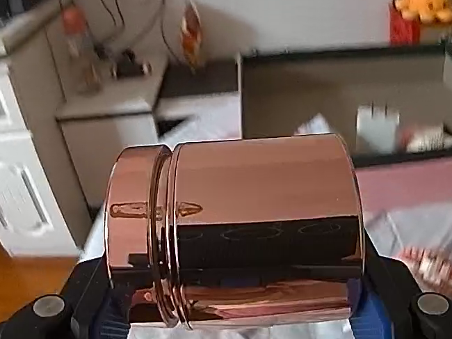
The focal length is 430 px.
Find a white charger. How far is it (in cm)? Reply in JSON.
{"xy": [375, 128], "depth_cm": 37.4}
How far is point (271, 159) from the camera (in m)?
0.094
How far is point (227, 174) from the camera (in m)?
0.091
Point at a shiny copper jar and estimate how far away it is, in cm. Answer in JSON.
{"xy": [236, 232], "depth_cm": 8.3}
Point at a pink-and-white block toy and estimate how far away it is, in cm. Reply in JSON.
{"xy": [438, 267], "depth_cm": 22.8}
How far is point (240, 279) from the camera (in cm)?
8.3
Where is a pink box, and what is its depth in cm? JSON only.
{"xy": [448, 170], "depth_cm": 32.5}
